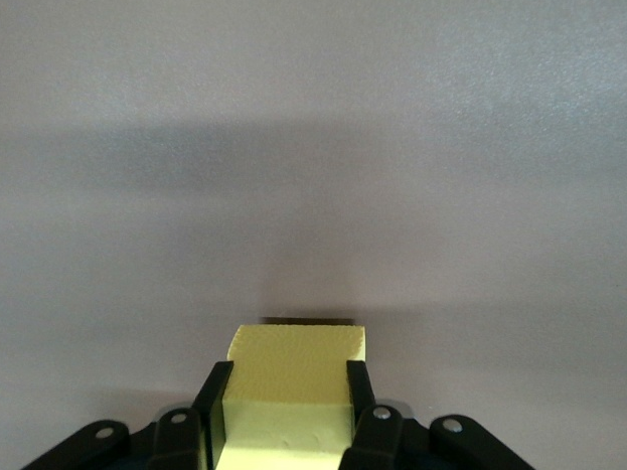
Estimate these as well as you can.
Say whether the surface at x=480, y=32 sits closer to the lens than the surface at x=415, y=262 does. Reply YES or NO.
Answer: YES
Range to the surface at x=522, y=422 (mm)?
Answer: 195 millimetres
Quick one: depth of the yellow block at x=294, y=368 (mm)?
Answer: 155 millimetres
